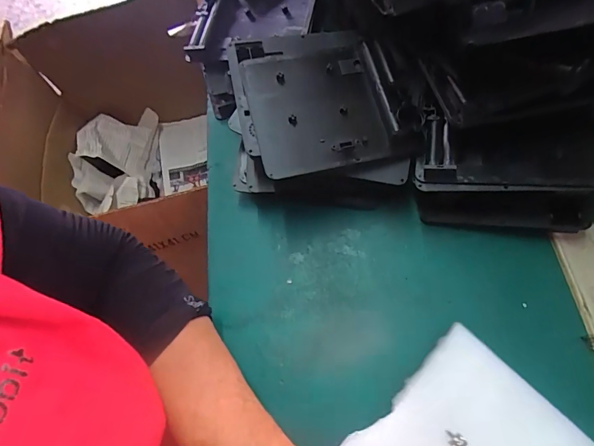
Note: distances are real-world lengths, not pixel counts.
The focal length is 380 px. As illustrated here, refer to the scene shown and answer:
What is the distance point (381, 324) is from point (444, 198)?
12.3cm

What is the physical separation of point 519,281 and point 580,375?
0.080 meters

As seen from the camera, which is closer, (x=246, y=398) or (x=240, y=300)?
(x=246, y=398)

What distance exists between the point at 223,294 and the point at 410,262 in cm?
16.5

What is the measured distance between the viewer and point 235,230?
362 millimetres

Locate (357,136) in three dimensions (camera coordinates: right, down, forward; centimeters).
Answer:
(4.9, -6.9, 30.1)

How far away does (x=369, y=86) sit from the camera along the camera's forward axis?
0.314 meters

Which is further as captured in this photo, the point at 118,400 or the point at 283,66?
the point at 283,66

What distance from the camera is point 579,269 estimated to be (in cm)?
29.6

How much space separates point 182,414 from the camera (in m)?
0.240

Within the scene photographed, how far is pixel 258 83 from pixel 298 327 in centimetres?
20.3

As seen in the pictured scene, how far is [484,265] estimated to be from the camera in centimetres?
31.2

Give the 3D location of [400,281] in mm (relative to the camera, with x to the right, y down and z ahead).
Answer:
(89, 50, 319)

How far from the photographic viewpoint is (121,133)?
3.155ft

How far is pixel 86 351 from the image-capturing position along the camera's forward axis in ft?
0.747

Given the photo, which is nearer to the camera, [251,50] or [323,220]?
[251,50]

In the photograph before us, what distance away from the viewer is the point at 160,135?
1.062 metres

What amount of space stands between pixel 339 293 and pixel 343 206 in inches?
3.29

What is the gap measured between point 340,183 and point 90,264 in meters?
0.193

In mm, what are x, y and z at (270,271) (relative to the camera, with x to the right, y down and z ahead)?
(-23, 42, 340)

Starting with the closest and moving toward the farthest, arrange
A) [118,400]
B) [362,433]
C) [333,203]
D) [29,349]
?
[29,349], [118,400], [362,433], [333,203]

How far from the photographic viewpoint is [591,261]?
0.296 meters

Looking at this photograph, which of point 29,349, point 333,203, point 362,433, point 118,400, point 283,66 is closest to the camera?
point 29,349
